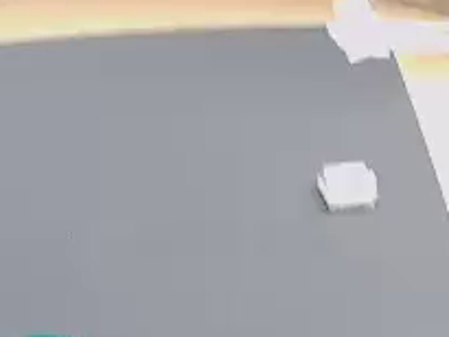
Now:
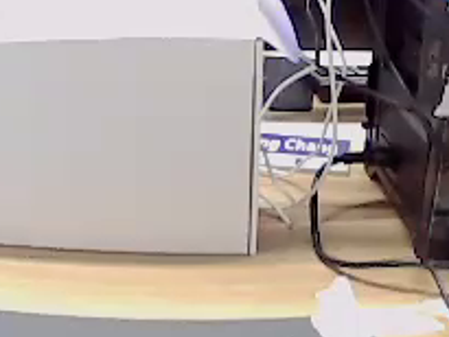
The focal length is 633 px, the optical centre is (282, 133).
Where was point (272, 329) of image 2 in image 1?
[287, 37]
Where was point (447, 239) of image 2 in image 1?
out of view
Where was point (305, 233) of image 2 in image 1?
out of view
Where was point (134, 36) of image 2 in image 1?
out of view
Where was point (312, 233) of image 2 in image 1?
out of view
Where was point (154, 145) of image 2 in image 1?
out of view
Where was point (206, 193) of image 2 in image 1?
out of view
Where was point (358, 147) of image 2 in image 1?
out of view
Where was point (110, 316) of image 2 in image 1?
[119, 32]
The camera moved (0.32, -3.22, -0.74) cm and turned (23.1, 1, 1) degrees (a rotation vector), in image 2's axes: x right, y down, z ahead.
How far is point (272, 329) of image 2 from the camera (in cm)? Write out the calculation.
Same point in image 1: (287, 37)
Lens distortion: too large to triangulate
Depth by eye: about 43.9 cm
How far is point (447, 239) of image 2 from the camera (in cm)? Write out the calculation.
Same point in image 1: out of view, so can't triangulate
Depth by eye: about 51.4 cm
